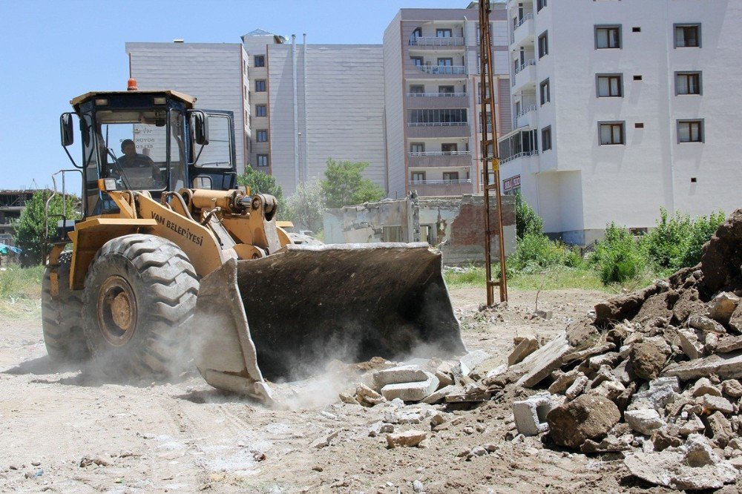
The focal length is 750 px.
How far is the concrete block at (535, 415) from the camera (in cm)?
494.9
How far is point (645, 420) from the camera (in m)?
4.523
